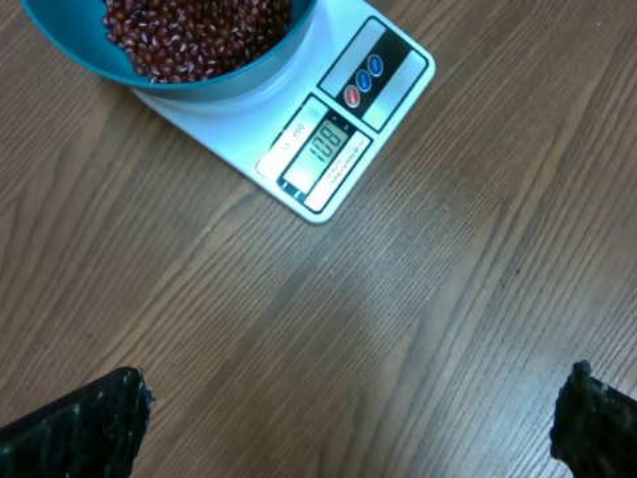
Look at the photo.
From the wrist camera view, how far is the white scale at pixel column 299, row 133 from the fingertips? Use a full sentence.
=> The white scale sits 9 inches from the gripper's fingertips.
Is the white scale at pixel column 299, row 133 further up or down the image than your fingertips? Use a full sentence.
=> In the image, the white scale at pixel column 299, row 133 appears further up.
